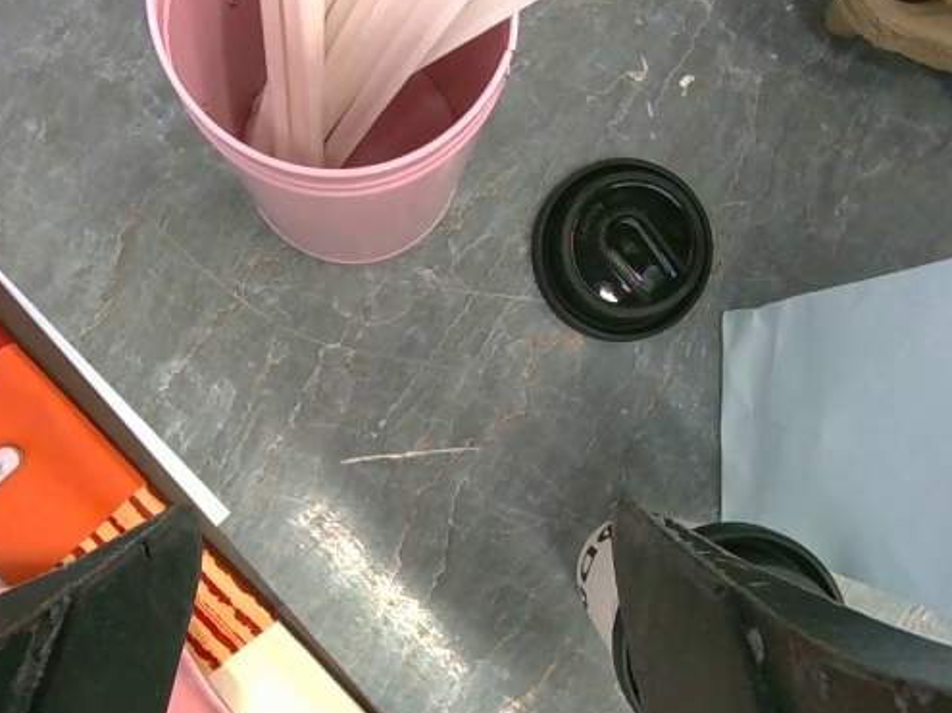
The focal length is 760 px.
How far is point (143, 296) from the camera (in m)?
0.37
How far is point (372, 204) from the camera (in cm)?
25.5
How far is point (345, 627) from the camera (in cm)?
38.2
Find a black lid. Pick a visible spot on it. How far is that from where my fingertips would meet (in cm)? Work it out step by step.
Where the fingertips would meet: pixel (404, 515), depth ≈ 14.9 cm
Black lid: pixel (622, 254), depth ≈ 35.9 cm
Forward = object depth − fingertip depth = 35.9 − 14.9 = 21.0 cm
Right of the fingertips ≈ 10.1 cm
Down from the fingertips ≈ -9.8 cm
Total distance = √(forward² + right² + down²) = √(21.0² + 10.1² + (-9.8)²) = 25.3 cm
